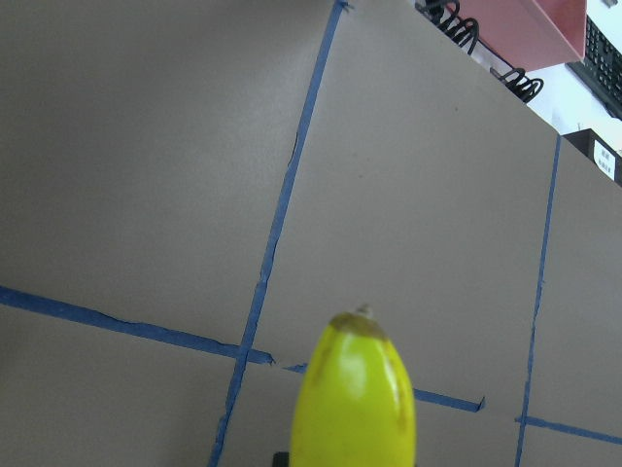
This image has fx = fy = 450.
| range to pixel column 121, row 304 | 12.2 in |
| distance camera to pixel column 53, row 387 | 11.2 in |
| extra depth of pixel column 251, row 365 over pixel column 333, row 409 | 8.7 in |
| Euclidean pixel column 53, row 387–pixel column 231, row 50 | 11.0 in |
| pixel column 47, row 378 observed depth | 11.1 in |
